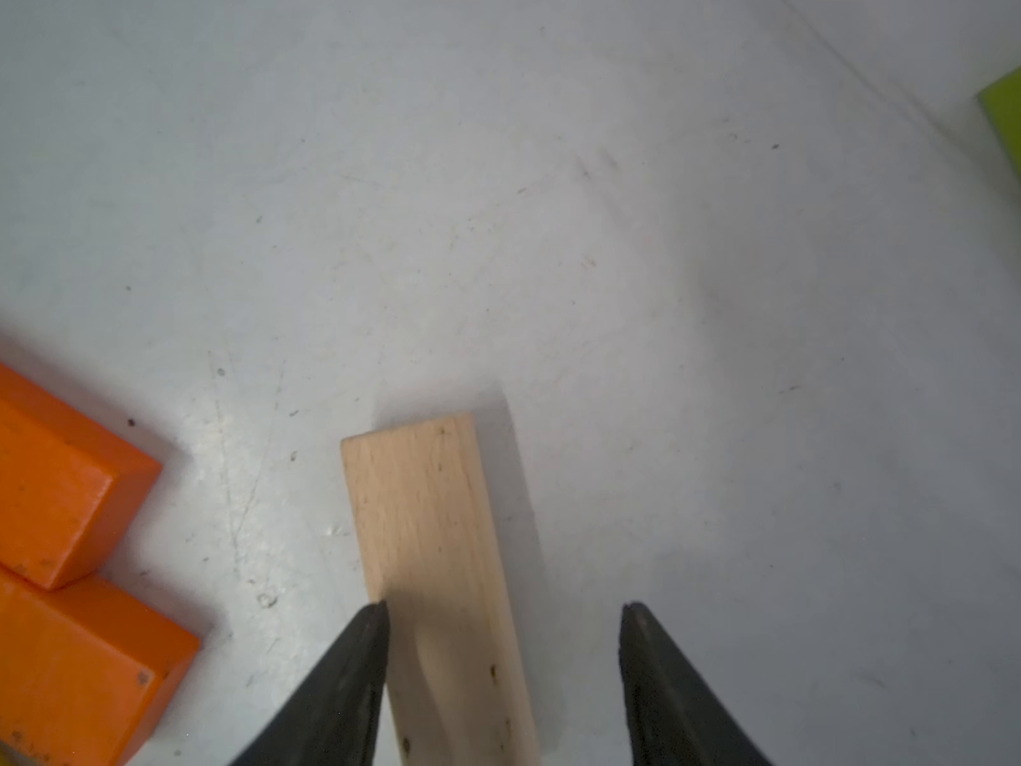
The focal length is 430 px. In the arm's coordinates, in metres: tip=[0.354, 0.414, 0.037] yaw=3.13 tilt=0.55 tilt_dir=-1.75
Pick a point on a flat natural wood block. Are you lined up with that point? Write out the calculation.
Flat natural wood block: at (439, 531)
Where the gripper would land: (505, 618)
Error right in the picture ≈ -0.015 m
Error up in the picture ≈ 0.019 m
Picture right, in the arm's axes = (cos(yaw), sin(yaw)) = (cos(3.13), sin(3.13)) = (-1.000, 0.012)
Picture up, in the arm's axes = (-sin(yaw), cos(yaw)) = (-0.012, -1.000)
Move = error right × picture right + error up × picture up = -0.015 × (-1.000, 0.012) + 0.019 × (-0.012, -1.000) = (0.015, -0.019) m
Target = tip + move = (0.354, 0.414) + (0.015, -0.019) = (0.369, 0.395) m
Distance to move = √(0.015² + (-0.019)²) = 0.024 m
Lined up (within 0.02 m)? 0.024 ≥ 0.02, so no
